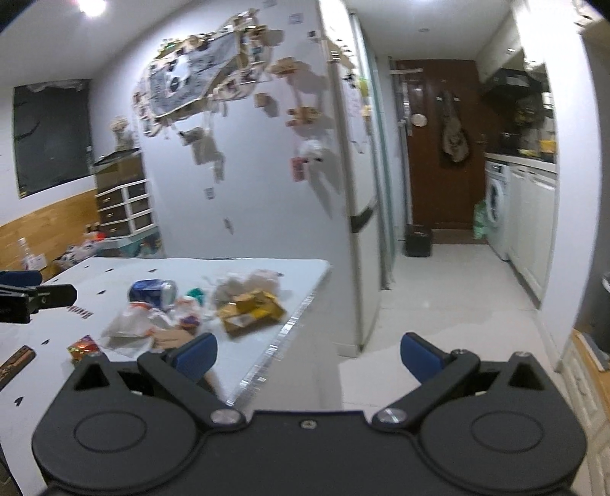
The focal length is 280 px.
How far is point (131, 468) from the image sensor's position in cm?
3.3

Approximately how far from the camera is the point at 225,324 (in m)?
0.40

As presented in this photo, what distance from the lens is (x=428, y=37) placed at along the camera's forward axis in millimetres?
1706

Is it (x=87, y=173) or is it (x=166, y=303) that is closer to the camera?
(x=166, y=303)

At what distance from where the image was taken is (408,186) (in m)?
2.81

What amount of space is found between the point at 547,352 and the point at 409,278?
1.20 metres

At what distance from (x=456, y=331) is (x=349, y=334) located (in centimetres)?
63.4

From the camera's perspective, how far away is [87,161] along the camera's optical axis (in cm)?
146.7

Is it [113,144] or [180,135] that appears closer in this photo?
[180,135]

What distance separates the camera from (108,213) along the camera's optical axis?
1.33m

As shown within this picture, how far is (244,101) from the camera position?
3.466 feet

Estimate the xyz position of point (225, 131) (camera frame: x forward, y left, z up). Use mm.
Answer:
(1143, 389, 600)

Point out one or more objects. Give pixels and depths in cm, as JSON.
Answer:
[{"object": "yellow wrapper", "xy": [251, 311], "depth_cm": 41.9}, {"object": "fridge", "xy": [362, 190], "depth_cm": 123.6}, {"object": "red wrapper", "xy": [84, 347], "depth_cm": 33.9}, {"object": "can", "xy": [152, 292], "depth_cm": 46.7}]

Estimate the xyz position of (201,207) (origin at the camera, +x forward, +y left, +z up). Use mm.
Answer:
(1360, 568, 293)

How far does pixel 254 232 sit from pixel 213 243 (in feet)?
0.91

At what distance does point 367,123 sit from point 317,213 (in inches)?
23.03

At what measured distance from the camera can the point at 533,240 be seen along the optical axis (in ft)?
4.65

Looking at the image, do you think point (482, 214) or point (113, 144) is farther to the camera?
point (482, 214)
